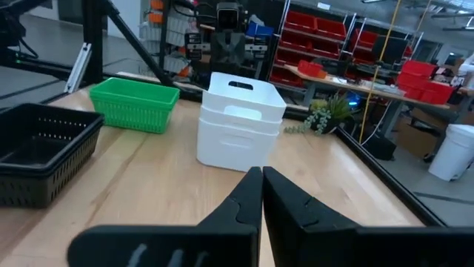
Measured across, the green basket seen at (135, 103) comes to 14.3 centimetres.
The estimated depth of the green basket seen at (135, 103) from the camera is 43.3 centimetres.
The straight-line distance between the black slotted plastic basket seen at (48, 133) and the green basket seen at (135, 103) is 13.7 centimetres.
